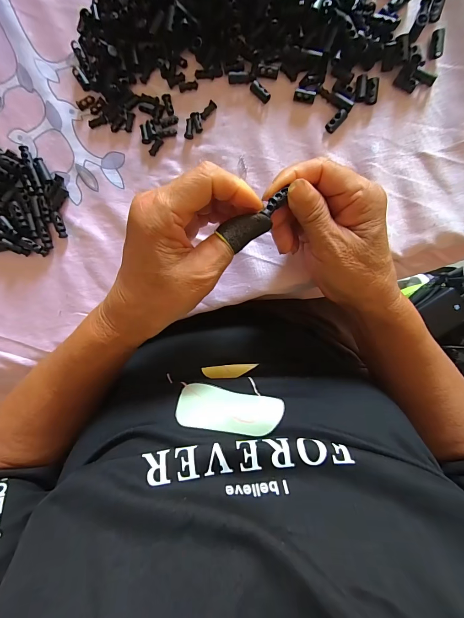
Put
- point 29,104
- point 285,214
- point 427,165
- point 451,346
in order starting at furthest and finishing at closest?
1. point 451,346
2. point 29,104
3. point 427,165
4. point 285,214

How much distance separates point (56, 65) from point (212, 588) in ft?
1.38

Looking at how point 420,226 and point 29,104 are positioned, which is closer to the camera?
point 420,226

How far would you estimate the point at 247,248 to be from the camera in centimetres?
28.5

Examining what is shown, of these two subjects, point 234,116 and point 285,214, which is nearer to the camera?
point 285,214

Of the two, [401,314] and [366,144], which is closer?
[401,314]

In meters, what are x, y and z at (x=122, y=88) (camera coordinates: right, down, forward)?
(-0.100, -0.201, 0.275)

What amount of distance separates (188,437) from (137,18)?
33.7 cm

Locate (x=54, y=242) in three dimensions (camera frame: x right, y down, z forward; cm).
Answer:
(-17.9, -6.6, 30.3)

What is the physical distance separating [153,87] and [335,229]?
0.712 feet

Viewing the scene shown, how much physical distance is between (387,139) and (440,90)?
55 mm

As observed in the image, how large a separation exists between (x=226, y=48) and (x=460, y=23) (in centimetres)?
18.9

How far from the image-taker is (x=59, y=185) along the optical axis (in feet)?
0.97

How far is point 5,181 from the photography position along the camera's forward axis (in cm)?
29.2

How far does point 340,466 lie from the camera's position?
0.19 metres

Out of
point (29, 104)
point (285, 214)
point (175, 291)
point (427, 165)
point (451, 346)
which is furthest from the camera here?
point (451, 346)

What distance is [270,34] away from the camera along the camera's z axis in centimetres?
25.5

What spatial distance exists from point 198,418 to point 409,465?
14.6cm

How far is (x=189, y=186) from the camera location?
17.6 centimetres

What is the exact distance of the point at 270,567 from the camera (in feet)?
0.46

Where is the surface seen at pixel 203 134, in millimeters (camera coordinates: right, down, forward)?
(-26, -161, 278)

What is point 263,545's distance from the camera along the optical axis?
0.480 ft

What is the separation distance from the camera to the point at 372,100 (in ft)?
0.84
